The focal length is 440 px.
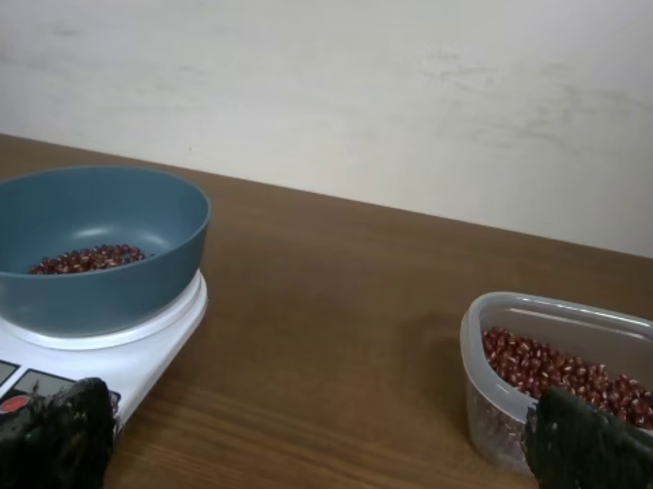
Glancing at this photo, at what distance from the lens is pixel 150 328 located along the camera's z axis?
1.019ft

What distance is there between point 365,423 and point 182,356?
146mm

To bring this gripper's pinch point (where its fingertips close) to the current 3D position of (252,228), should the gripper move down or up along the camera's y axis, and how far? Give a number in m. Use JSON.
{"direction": "up", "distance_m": 0.053}

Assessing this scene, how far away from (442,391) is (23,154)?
0.68m

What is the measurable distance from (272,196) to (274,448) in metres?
0.40

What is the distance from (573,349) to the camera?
0.32 meters

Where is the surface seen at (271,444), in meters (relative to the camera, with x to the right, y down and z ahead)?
(-0.035, 0.128, 0.280)

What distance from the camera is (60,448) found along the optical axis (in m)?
0.08

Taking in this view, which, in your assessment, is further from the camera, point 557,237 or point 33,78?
point 33,78

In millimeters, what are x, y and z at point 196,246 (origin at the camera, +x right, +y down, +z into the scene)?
(-89, 1, 301)

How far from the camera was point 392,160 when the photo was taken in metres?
0.60

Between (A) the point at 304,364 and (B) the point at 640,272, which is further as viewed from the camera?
(B) the point at 640,272

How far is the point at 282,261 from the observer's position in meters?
0.47

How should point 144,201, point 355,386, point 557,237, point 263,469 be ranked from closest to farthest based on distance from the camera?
1. point 263,469
2. point 355,386
3. point 144,201
4. point 557,237

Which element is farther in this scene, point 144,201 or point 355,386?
point 144,201

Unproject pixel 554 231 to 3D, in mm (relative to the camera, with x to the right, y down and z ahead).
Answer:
(308, -18, 594)

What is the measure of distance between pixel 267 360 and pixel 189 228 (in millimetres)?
123

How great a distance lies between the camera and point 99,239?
380 millimetres

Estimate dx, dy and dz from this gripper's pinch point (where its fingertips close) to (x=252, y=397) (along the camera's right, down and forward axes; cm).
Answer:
(-5.2, 7.3, 21.7)

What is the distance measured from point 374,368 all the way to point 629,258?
16.90 inches

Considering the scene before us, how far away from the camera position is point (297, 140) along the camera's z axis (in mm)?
617

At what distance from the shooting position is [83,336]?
0.940 feet

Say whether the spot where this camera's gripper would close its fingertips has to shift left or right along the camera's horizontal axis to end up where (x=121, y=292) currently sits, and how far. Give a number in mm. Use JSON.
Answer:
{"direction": "left", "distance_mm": 123}

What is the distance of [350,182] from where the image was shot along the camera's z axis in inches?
24.73

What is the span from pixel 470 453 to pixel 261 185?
46.3 centimetres

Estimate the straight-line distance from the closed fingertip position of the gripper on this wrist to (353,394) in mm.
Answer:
243

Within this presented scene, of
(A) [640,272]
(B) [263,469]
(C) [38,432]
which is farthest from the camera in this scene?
(A) [640,272]
